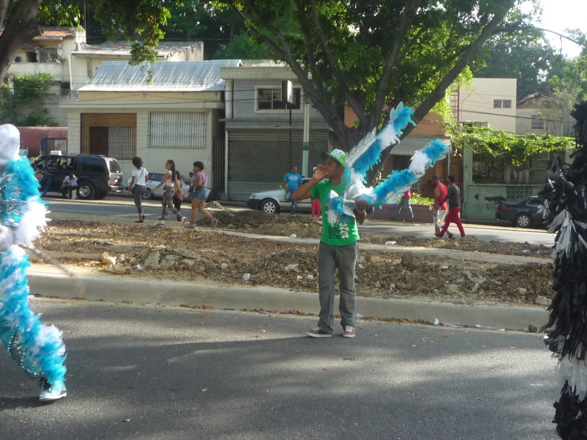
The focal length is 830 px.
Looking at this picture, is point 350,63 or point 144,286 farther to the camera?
point 350,63

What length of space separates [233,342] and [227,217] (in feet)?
47.8

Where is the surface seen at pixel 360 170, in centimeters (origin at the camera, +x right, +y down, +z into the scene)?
(63, -46, 767)

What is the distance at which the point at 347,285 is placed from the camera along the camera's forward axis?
293 inches

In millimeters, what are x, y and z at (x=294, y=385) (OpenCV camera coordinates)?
(4, 1145, 5759)

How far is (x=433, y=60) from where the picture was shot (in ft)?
71.5

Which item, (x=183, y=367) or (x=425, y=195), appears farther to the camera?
(x=425, y=195)

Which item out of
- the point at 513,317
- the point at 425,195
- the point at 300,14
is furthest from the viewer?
the point at 425,195

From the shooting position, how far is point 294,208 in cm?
2492

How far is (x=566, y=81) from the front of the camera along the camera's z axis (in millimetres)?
46091

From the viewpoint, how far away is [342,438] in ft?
15.4

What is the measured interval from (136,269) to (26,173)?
17.5ft

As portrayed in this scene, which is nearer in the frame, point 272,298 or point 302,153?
point 272,298

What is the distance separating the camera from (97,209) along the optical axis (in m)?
25.6

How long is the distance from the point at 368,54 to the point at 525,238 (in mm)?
6390

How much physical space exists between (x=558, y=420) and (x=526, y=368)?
10.1 feet

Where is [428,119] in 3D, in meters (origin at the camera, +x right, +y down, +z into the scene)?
(6.30, -4.68, 38.32)

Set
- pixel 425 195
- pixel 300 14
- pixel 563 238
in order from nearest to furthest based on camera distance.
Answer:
pixel 563 238 → pixel 300 14 → pixel 425 195

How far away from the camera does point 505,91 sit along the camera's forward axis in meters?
45.9

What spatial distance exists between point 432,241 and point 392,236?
5.65 ft

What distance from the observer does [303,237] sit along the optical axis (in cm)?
1776

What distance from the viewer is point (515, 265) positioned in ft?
40.4

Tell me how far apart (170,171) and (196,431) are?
16.4 meters
